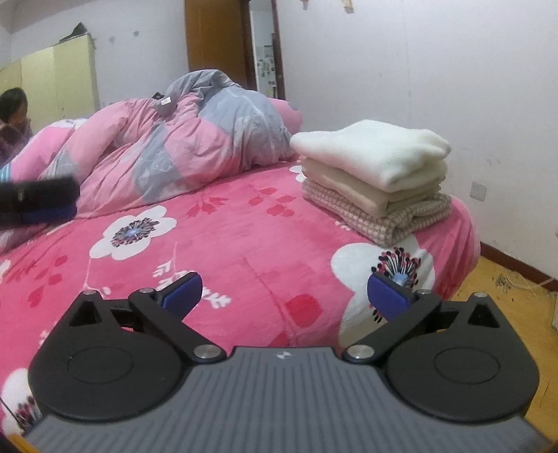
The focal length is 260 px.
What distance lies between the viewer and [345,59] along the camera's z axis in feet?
4.811

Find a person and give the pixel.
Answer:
[14,115]

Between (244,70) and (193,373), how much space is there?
3173 mm

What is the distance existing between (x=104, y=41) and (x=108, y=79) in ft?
1.504

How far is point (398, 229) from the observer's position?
17.15 inches

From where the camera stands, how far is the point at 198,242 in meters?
0.496

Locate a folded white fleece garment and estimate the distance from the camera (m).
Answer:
[373,150], 0.403 m

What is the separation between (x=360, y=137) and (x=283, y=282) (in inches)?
11.94

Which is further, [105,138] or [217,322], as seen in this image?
[105,138]

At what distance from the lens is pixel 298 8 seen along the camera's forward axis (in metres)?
1.586

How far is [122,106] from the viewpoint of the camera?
0.836 metres

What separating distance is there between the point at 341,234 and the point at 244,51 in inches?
115.13

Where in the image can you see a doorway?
(265, 52)

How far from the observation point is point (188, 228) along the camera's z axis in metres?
0.560

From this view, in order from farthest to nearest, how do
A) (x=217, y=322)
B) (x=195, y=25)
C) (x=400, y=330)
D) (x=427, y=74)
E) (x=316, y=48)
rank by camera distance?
1. (x=195, y=25)
2. (x=316, y=48)
3. (x=427, y=74)
4. (x=217, y=322)
5. (x=400, y=330)

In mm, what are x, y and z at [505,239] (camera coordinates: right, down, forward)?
(1106, 127, 944)

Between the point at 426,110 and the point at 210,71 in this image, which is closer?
the point at 210,71

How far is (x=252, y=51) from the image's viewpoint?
2.623 m

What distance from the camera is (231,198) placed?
0.702 meters

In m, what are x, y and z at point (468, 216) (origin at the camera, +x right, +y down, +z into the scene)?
(0.432, 0.006, 0.496)
